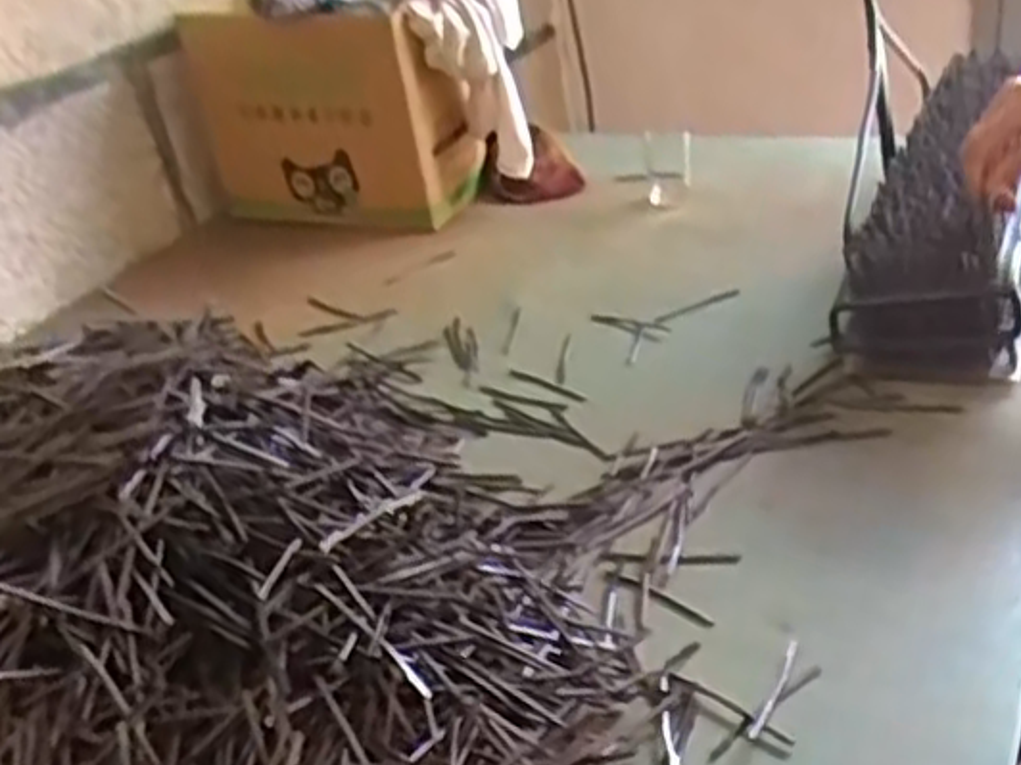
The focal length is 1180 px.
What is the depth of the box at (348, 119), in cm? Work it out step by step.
Opposite edges: (204, 141), (481, 141)
Physical span ~ 32.6 cm
Apparent span = 481 - 204 = 277 px
Depth = focal length * physical span / apparent span = 1180 * 32.6 / 277 = 138.9 cm
